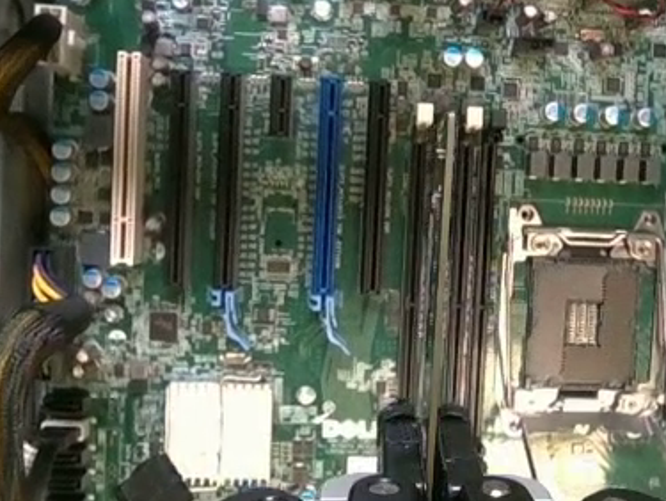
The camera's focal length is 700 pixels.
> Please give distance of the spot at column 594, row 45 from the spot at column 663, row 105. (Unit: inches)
1.7
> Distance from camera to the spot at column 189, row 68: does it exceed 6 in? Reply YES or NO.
YES
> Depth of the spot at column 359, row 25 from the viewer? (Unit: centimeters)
29.5
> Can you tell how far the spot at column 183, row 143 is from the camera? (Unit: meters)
0.287
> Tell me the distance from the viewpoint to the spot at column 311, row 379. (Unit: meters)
0.305
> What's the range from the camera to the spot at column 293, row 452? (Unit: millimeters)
307
